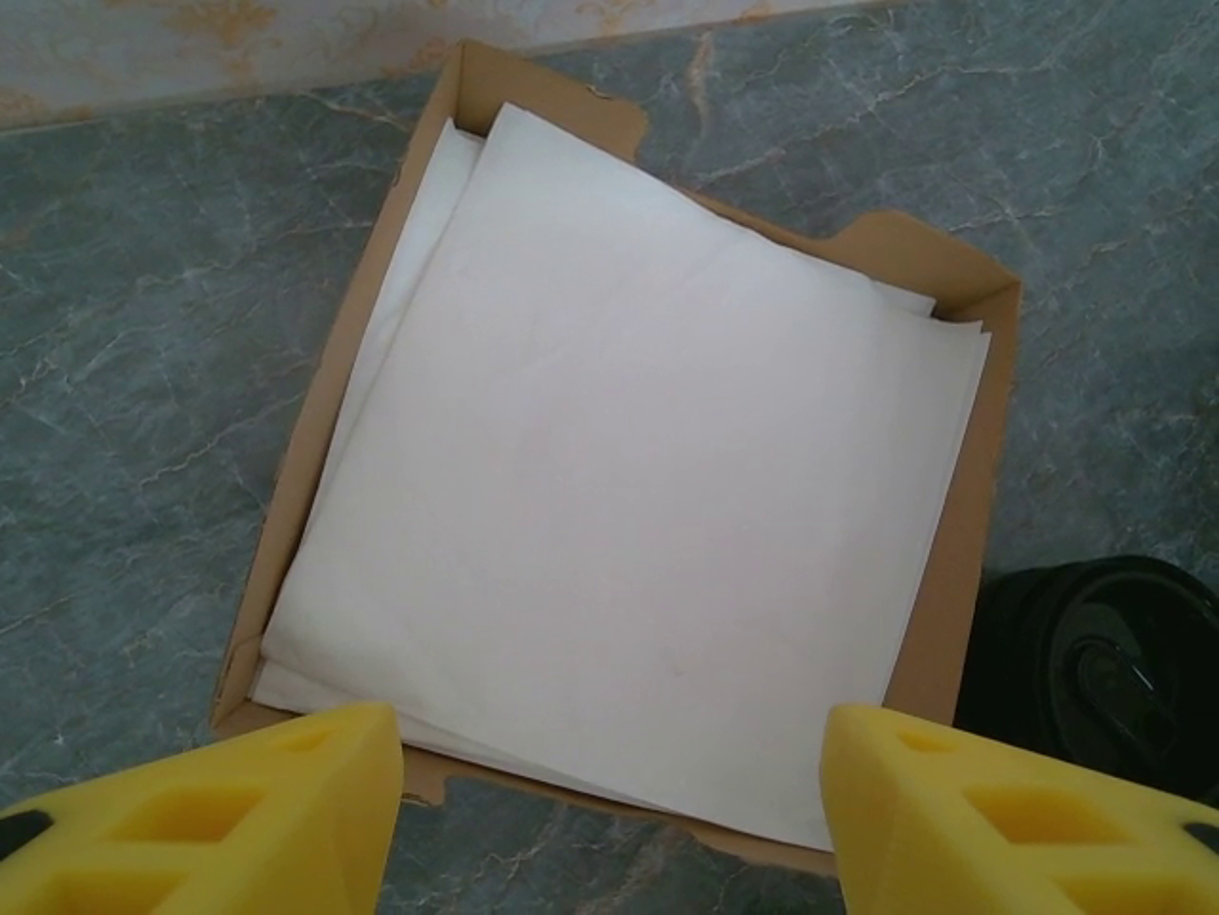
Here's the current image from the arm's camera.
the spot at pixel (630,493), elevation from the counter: 0.025 meters.
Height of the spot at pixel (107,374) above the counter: 0.000 meters.
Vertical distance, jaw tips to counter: 0.169 meters.
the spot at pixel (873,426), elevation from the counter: 0.023 meters.
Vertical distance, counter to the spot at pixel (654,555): 0.025 meters.
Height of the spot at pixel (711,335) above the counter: 0.023 meters.
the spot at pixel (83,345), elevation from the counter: 0.000 meters.
